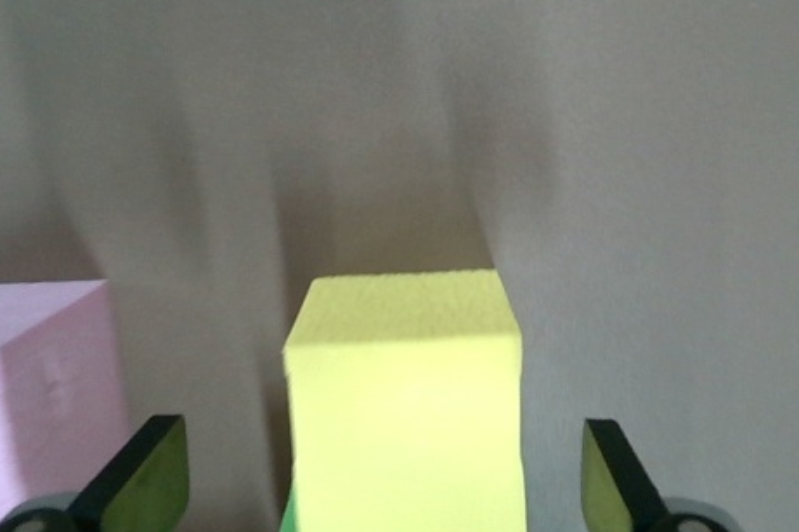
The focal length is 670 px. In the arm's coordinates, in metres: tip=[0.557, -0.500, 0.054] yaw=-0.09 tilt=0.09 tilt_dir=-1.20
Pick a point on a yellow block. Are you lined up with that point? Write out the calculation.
Yellow block: pixel (404, 361)
Spot straight below the gripper: (384, 457)
Gap right in the picture ≈ 0.006 m
Gap up in the picture ≈ 0.028 m
Picture right, in the arm's axes = (cos(yaw), sin(yaw)) = (cos(-0.09), sin(-0.09)) = (0.996, -0.090)
Picture up, in the arm's axes = (-sin(yaw), cos(yaw)) = (0.090, 0.996)
Move = gap right × picture right + gap up × picture up = 0.006 × (0.996, -0.090) + 0.028 × (0.090, 0.996) = (0.008, 0.027) m
Goal = tip + move = (0.557, -0.500) + (0.008, 0.027) = (0.565, -0.473) m
Length of the move = √(0.008² + 0.027²) = 0.028 m
Lined up (within 0.02 m)? 0.028 ≥ 0.02, so no
